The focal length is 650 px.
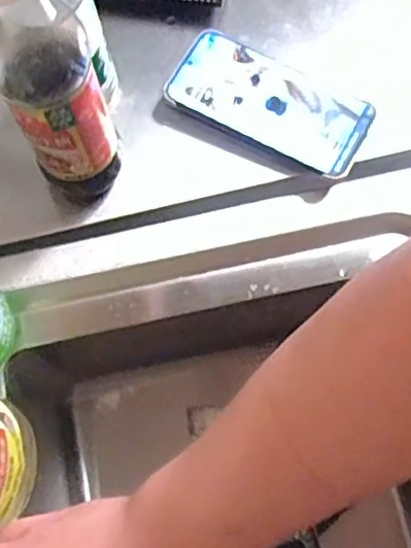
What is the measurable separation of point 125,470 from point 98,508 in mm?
327

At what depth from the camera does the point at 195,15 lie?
594mm

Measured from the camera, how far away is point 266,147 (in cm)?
53.6

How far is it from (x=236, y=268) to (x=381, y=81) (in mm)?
1305

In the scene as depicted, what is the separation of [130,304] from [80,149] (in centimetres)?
13.5

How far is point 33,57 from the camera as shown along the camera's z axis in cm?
36.8

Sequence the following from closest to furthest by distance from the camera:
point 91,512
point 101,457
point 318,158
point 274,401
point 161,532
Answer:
point 274,401
point 161,532
point 91,512
point 318,158
point 101,457

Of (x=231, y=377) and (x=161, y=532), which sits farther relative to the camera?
(x=231, y=377)

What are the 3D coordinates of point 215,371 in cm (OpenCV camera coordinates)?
(1.1, 10.5, 71.2)

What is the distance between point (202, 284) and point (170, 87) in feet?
0.57

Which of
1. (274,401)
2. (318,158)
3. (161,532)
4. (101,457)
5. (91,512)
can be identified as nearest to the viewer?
(274,401)

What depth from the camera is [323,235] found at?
539mm

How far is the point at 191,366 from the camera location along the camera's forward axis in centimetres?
71.0

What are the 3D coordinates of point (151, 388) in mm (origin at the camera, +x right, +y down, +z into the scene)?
(-57, 122, 701)

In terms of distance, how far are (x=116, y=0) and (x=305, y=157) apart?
0.24 meters

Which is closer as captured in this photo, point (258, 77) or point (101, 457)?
point (258, 77)

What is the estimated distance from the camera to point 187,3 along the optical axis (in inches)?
23.11

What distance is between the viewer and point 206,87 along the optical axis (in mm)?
549

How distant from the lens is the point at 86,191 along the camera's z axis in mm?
524

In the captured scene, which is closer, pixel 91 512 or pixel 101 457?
pixel 91 512

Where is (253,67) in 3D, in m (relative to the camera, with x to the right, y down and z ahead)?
(0.042, -0.179, 0.556)

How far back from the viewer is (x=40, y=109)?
0.41 meters

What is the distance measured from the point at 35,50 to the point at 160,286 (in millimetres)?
223
